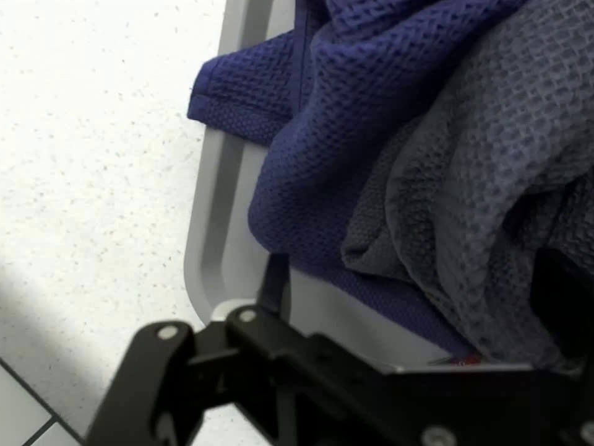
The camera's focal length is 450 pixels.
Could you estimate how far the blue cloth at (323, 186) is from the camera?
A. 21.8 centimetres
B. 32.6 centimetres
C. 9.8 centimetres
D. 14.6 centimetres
A

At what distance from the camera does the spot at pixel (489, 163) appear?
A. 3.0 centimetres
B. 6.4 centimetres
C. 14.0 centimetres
C

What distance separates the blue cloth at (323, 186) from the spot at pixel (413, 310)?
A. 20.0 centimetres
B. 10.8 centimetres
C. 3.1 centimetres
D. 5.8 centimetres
B

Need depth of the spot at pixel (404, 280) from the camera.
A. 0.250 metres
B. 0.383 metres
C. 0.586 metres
A

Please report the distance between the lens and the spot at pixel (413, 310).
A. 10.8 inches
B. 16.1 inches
A

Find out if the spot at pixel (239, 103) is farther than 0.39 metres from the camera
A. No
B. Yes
A

